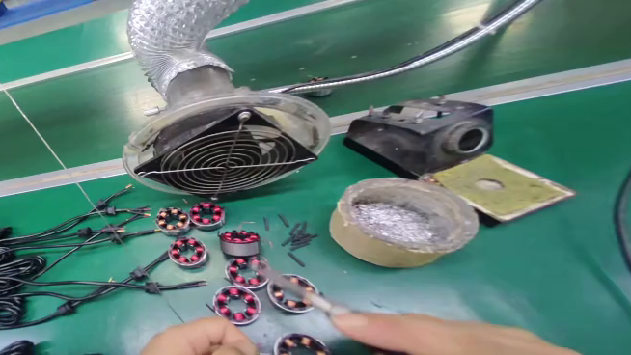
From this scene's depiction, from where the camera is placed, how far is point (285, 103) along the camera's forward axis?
0.240 metres

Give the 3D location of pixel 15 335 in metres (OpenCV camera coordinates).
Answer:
(-0.276, 0.223, 0.219)

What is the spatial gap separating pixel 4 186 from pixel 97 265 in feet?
0.769

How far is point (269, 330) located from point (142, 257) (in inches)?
5.27

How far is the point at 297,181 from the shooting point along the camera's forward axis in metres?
0.382

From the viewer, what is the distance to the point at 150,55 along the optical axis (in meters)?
0.300

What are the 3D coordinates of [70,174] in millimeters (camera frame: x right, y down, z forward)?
(-313, -5, 341)

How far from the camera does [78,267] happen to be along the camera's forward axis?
256 mm

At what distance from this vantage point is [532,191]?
0.395 metres

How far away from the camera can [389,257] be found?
12.13 inches

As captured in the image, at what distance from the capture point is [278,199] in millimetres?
361

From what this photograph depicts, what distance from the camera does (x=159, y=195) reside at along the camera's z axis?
0.334 metres

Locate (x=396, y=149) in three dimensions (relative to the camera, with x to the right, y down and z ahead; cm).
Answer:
(7.6, -4.1, 43.3)

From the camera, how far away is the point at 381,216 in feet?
1.171
